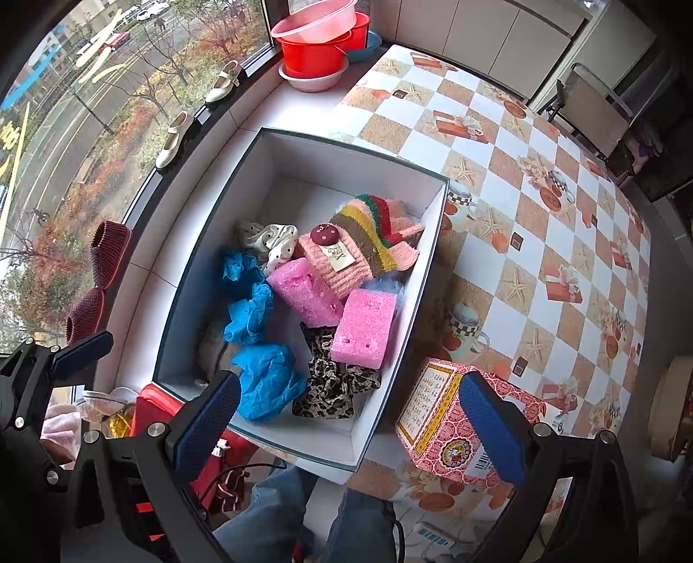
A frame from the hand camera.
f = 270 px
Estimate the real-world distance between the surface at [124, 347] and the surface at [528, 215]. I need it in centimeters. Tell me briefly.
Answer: They're about 135.6cm apart.
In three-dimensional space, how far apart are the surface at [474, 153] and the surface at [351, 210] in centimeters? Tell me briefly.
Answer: Looks like 24.8cm.
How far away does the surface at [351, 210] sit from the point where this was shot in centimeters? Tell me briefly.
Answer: About 26.5cm from the camera.
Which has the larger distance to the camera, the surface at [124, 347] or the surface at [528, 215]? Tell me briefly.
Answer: The surface at [124, 347] is further.
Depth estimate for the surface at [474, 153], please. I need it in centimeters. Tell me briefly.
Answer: I'd estimate 34.2cm.
